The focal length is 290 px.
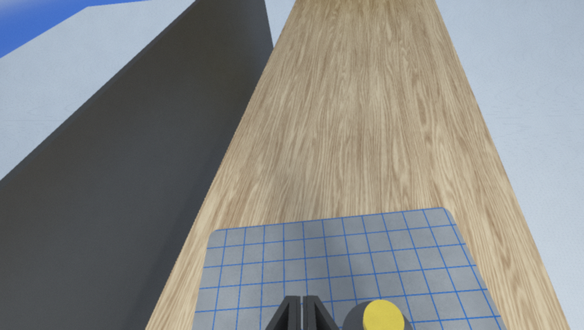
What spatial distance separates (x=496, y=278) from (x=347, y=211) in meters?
0.228

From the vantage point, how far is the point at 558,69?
2010 millimetres

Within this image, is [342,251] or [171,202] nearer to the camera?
[342,251]

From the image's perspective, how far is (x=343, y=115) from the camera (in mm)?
697

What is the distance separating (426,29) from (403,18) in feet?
0.401

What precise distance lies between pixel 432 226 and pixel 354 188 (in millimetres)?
144

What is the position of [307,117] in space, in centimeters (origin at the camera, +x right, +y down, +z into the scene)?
(3.7, -11.4, 71.1)

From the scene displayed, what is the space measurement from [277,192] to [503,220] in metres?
0.377

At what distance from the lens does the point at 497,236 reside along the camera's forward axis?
17.58 inches

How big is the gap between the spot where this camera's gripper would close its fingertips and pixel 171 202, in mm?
745

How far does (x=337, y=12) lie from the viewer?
113.6cm

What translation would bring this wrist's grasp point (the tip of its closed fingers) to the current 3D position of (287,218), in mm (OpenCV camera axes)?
(-12, 33, 393)

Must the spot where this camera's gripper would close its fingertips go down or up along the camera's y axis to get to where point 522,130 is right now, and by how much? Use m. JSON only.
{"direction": "up", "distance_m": 0.256}

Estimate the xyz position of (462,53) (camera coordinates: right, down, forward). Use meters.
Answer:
(1.338, -0.873, 2.313)

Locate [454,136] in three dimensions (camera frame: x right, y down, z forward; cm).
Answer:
(33.3, -5.8, 60.2)

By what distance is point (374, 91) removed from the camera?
0.747 meters

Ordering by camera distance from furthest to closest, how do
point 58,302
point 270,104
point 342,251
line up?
point 270,104
point 58,302
point 342,251

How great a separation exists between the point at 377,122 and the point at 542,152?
142.8 cm

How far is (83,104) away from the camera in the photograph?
1.804 feet

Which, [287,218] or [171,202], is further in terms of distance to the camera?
[171,202]

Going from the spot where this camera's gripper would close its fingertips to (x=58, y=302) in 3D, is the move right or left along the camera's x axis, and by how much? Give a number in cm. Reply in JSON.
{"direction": "left", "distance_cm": 40.0}

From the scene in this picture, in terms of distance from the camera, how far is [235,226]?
1.722 feet

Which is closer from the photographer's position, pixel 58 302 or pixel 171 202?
pixel 58 302

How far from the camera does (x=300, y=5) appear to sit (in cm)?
124.8

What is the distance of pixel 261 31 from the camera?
1.452 meters

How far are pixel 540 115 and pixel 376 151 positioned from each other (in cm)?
174.3

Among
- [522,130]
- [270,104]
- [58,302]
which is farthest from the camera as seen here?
[522,130]
